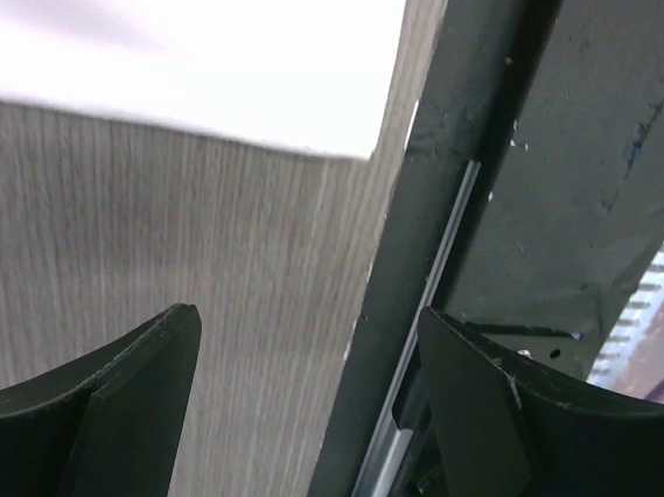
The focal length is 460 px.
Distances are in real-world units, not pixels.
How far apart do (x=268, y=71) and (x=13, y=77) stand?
7.3 centimetres

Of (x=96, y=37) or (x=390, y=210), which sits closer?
(x=96, y=37)

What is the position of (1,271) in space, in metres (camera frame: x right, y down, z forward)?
(-0.115, 0.008, 0.155)

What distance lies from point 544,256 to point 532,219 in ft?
0.07

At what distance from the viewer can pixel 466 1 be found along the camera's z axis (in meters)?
0.17

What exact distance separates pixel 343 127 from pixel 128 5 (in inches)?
2.87

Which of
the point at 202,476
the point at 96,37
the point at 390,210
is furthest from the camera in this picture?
the point at 202,476

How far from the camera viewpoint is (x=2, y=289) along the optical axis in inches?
6.21

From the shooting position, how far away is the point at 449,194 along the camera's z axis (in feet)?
0.67

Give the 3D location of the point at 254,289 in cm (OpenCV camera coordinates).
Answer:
(-3.1, 1.7, 18.3)

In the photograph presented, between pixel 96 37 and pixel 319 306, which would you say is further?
pixel 319 306

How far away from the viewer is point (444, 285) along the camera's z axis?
214 millimetres

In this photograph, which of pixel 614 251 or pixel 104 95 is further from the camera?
pixel 614 251

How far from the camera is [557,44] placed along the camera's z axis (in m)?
0.17

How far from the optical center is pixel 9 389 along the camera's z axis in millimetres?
78

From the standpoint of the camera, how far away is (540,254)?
209mm

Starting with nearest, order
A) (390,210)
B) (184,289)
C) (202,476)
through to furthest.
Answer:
(184,289), (390,210), (202,476)

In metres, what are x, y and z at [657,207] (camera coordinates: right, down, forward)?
(0.149, -0.019, 0.212)

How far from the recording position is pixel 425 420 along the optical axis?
24.4cm

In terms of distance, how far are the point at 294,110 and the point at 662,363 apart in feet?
0.87

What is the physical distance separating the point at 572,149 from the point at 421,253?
0.07 m

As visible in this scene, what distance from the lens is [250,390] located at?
206 mm

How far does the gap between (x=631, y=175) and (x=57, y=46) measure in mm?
221
